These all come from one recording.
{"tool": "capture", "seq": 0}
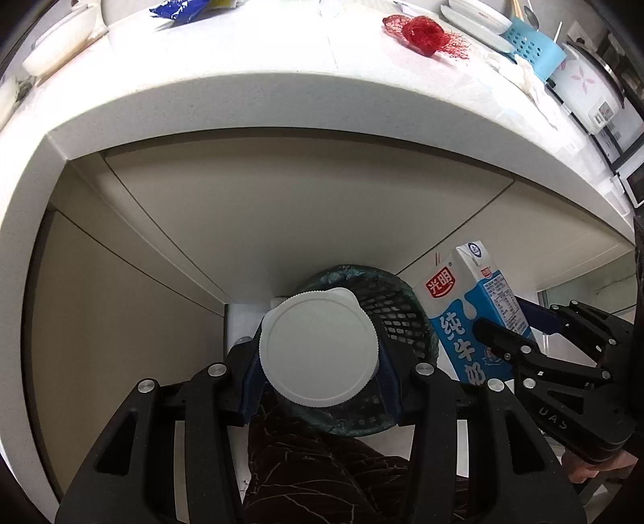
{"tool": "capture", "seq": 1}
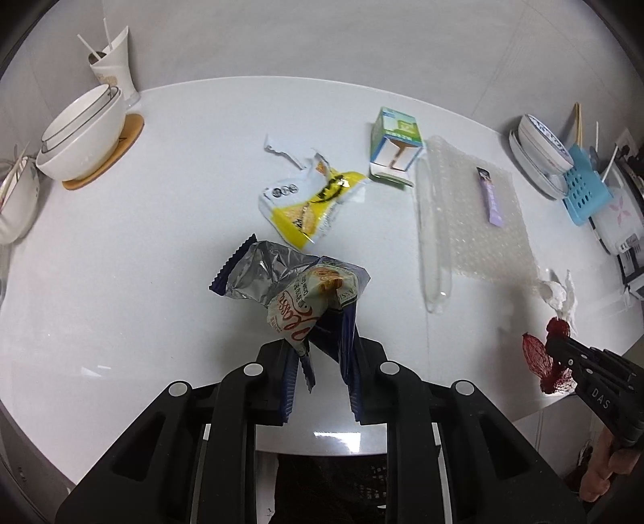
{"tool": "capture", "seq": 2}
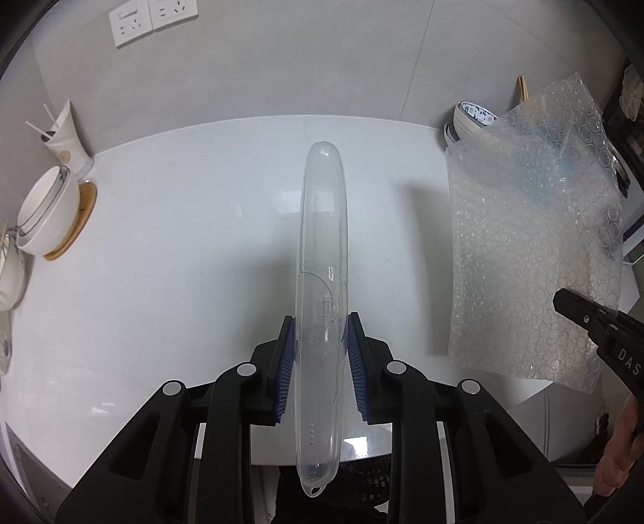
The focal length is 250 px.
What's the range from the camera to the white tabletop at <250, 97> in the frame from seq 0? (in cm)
The camera is 10.4 centimeters from the white tabletop at <250, 97> in the frame from seq 0.
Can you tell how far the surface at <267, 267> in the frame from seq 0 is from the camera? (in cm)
43.7 centimeters.
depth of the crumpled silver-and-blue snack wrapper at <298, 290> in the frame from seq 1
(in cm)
Somewhere near 10.0 centimeters.
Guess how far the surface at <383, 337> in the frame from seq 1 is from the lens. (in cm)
Roughly 19.9 centimeters.
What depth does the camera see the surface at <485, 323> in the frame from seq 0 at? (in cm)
13.1 centimeters.
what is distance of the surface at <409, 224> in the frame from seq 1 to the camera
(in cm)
I'd estimate 25.0 centimeters.
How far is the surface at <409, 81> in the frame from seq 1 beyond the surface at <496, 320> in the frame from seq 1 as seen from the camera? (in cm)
Depth difference is 13.7 centimeters.
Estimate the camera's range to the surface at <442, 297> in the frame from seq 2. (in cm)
27.4 centimeters, roughly.
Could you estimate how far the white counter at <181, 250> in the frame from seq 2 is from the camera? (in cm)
I'd say 27.8 centimeters.
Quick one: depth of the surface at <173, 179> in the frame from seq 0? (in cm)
Looks like 18.4 centimeters.
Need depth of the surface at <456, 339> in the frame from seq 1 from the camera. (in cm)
Around 20.4 centimeters.
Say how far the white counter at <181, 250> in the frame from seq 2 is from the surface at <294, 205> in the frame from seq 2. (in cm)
Roughly 15.8 centimeters.
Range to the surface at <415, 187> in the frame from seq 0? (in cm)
Somewhere near 21.4 centimeters.
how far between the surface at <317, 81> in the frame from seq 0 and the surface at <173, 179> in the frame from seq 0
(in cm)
15.6 centimeters
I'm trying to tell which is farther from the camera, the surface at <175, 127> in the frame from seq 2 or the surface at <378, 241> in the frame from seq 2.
The surface at <175, 127> in the frame from seq 2 is further.
